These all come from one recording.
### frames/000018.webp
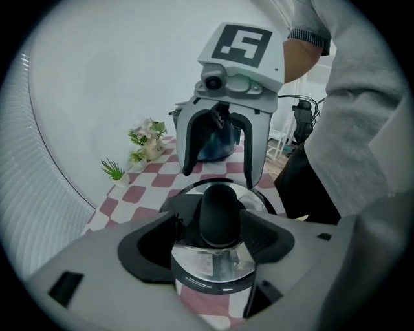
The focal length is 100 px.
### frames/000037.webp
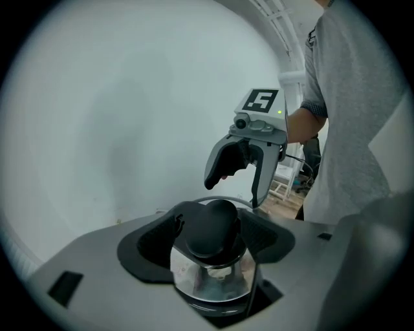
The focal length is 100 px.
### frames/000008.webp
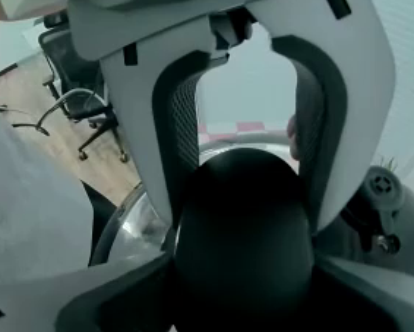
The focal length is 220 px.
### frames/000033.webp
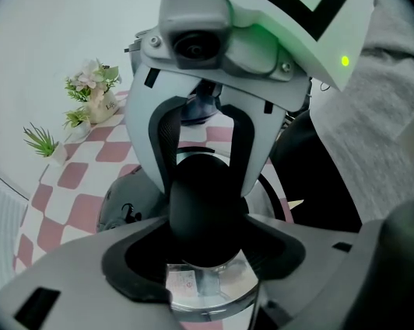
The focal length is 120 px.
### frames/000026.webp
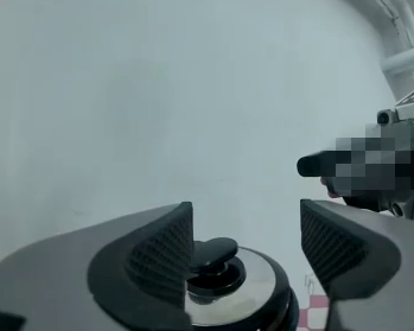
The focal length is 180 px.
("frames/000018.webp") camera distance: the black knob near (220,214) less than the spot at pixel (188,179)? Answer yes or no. yes
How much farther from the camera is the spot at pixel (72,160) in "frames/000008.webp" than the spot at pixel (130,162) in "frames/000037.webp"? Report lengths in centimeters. 135.0 centimeters
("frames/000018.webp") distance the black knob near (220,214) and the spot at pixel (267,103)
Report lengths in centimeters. about 16.0 centimeters
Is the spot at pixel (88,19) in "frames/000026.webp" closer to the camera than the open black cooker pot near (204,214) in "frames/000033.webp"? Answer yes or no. no
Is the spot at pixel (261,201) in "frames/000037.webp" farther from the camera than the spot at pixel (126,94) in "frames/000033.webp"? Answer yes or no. no
